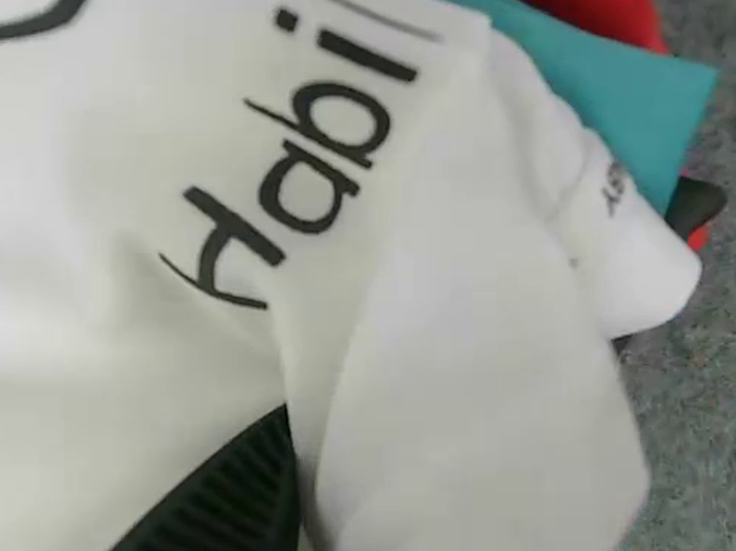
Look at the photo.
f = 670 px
The distance from the camera to the surface at (718, 511) is 16.9 centimeters.
The distance from the camera to the surface at (651, 391) is 16.8 centimeters.
The distance from the camera to the surface at (732, 533) is 17.0 centimeters.
The distance from the camera to the surface at (672, 33) is 15.9 centimeters.
The distance from the camera to the surface at (696, 409) is 16.7 centimeters.
